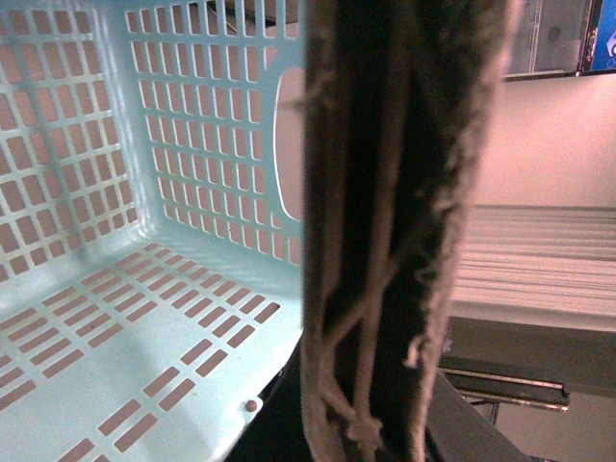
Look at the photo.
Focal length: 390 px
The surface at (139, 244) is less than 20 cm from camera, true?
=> no
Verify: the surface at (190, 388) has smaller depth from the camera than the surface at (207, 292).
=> yes
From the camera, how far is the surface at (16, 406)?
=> The surface at (16, 406) sits about 23.1 cm away.
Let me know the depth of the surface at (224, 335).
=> Roughly 27.2 cm.
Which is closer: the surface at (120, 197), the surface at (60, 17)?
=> The surface at (60, 17).
